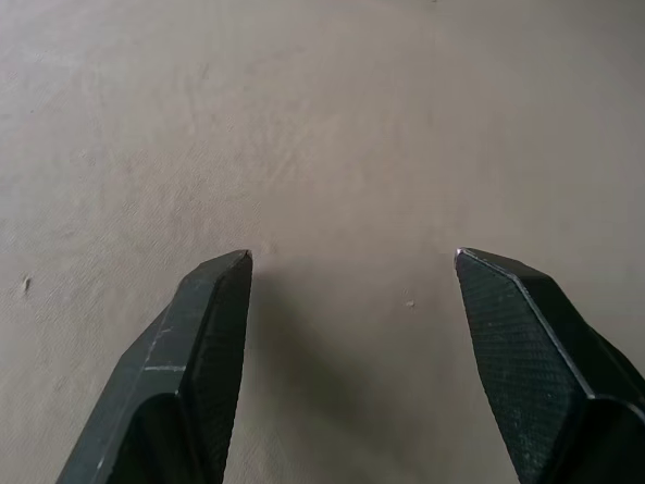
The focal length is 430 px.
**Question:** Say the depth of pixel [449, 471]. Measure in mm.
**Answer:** 90

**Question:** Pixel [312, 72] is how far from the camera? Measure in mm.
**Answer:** 143

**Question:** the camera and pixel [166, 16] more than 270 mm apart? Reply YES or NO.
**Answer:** NO

